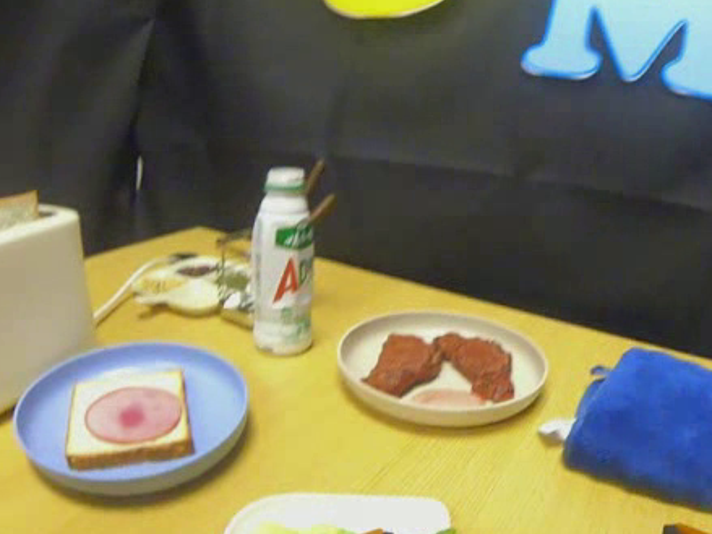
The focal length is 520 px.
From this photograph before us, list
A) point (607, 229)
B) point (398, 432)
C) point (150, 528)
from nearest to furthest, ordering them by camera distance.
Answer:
point (150, 528), point (398, 432), point (607, 229)

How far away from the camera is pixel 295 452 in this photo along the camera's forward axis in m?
0.41

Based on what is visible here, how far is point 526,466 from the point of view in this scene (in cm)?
38.4

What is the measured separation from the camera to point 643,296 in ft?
2.23

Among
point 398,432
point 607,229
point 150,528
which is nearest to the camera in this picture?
point 150,528

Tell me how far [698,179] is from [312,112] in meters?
0.67

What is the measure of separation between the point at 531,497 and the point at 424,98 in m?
0.70

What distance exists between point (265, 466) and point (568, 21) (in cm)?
75.7

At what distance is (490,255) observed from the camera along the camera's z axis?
80.3 centimetres

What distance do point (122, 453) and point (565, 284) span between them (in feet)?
2.14

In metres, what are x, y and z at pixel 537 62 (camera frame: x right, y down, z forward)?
(0.245, -0.360, 0.698)

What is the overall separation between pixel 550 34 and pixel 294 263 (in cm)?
53.4

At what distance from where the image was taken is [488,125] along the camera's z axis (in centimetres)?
76.1

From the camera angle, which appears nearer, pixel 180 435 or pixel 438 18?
pixel 180 435

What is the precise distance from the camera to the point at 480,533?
312 mm

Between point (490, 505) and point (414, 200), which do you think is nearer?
point (490, 505)

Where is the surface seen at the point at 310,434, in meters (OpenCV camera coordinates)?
(-0.047, 0.162, 0.434)

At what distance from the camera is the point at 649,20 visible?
589 millimetres

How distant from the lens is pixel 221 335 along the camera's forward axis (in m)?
0.62

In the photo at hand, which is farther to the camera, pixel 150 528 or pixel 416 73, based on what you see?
pixel 416 73

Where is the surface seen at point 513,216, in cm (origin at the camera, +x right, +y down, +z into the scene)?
(23.6, -9.0, 76.9)

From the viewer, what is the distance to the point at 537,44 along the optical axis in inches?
27.21

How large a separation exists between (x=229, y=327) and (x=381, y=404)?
0.27 meters
